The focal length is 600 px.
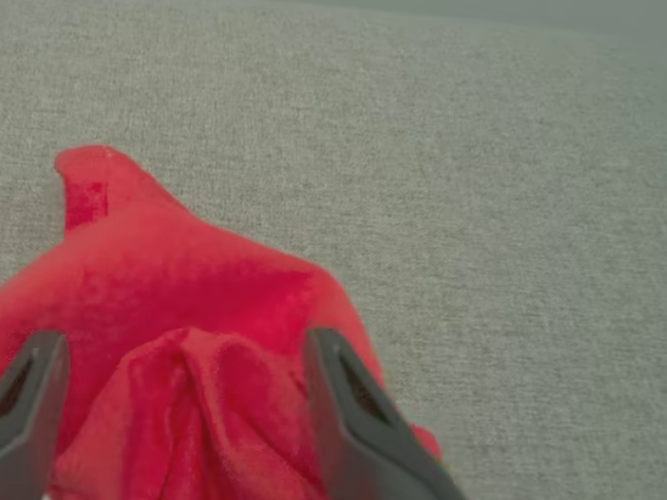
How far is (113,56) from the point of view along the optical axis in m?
0.230

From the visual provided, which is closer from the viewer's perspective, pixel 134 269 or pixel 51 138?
pixel 134 269

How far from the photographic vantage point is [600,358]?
20.1 cm

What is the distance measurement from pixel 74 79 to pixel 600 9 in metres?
0.556

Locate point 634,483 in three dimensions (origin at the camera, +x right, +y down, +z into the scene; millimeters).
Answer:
(78, 62, 180)

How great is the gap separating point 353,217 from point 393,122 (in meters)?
0.055

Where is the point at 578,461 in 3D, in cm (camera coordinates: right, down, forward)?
(6.3, 5.7, 17.8)

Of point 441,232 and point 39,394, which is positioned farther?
point 441,232

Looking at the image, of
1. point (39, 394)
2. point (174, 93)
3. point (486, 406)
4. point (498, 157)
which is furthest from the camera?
point (498, 157)

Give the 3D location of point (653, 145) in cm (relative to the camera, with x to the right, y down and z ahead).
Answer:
(12.1, -4.0, 27.9)

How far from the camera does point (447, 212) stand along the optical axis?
220 millimetres

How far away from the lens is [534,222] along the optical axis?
0.229m

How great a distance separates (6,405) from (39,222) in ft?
0.342

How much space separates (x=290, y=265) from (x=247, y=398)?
0.038 metres

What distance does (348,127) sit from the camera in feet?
0.770

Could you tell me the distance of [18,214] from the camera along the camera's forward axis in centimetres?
16.8

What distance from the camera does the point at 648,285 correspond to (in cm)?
22.6

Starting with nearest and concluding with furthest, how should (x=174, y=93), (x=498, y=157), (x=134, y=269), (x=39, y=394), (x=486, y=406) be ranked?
1. (x=39, y=394)
2. (x=134, y=269)
3. (x=486, y=406)
4. (x=174, y=93)
5. (x=498, y=157)

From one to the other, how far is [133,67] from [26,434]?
186 millimetres

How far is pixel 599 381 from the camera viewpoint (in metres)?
0.196

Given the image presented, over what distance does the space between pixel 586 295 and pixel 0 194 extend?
186mm

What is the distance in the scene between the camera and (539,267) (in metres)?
0.216

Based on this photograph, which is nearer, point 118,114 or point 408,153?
point 118,114
